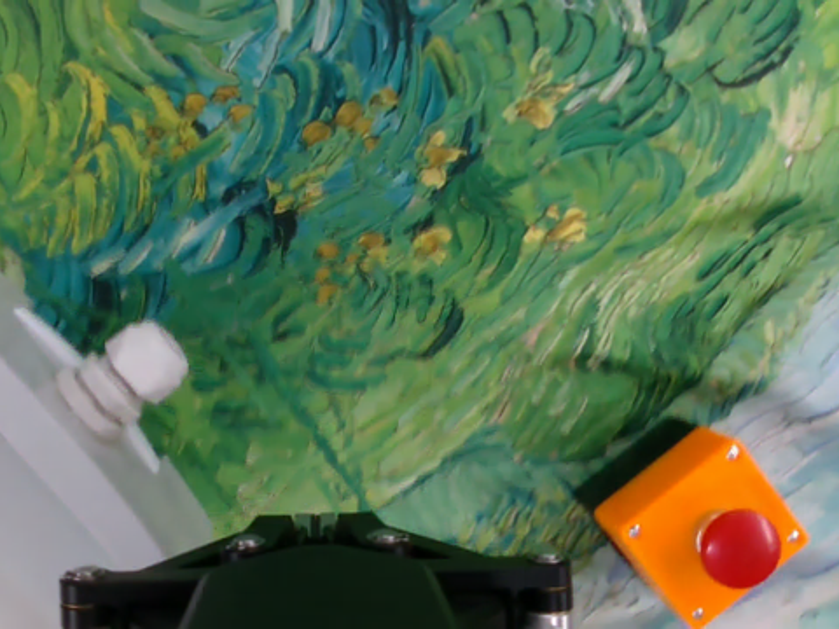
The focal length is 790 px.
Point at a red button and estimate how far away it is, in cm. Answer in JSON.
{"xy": [715, 528], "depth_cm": 38.3}
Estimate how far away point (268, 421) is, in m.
0.441
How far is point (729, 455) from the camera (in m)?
0.404
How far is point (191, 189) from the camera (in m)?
0.425
